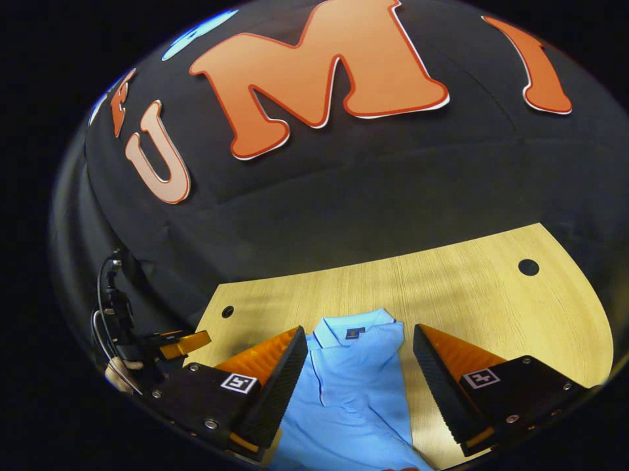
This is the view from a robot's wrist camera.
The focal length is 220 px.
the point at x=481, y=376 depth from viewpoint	4.8 cm
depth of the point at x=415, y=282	42.7 cm
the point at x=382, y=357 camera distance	30.5 cm
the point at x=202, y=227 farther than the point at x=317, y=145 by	23.7 cm
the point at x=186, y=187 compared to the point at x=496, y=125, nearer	the point at x=496, y=125
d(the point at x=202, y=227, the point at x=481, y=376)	66.0 cm
